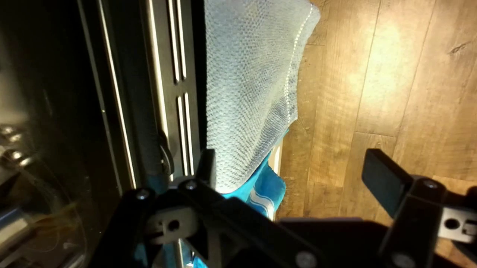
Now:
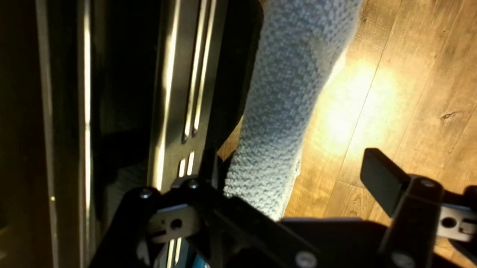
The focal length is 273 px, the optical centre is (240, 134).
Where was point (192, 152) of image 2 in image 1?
[185, 92]
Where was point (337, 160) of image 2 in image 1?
[352, 112]
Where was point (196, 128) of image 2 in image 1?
[184, 75]
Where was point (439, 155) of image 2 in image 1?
[453, 91]
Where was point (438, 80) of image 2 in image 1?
[442, 15]
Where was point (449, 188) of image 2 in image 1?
[468, 122]
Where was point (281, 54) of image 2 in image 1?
[214, 12]
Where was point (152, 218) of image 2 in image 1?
on the gripper
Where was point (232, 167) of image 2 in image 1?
[207, 93]
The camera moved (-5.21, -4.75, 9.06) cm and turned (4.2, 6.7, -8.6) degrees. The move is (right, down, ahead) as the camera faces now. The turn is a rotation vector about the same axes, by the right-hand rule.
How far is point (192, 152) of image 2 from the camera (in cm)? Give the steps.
Match in image 1: (185, 92)
Lens distortion: small
With the camera's turn undone = (185, 92) rotated by (-4.2, -6.7, 8.6) degrees = (157, 101)
Parallax in y = 101 - 152 = -51 px
Pixels from centre = 101 - 134 = -33 px
Depth = (focal length · move down - pixels from centre · move ahead) / parallax = (273 · (-4.75) - (-33) · 9.06) / (-51) = (-1296.75 - (-298.98)) / (-51) = -997.77 / (-51) = 19.6 cm
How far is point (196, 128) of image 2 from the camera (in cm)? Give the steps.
Match in image 1: (184, 75)
Lens distortion: small
With the camera's turn undone = (184, 75) rotated by (-4.2, -6.7, 8.6) degrees = (159, 84)
Parallax in y = 84 - 128 = -44 px
Pixels from centre = 84 - 134 = -50 px
Depth = (focal length · move down - pixels from centre · move ahead) / parallax = (273 · (-4.75) - (-50) · 9.06) / (-44) = (-1296.75 - (-453)) / (-44) = -843.75 / (-44) = 19.2 cm
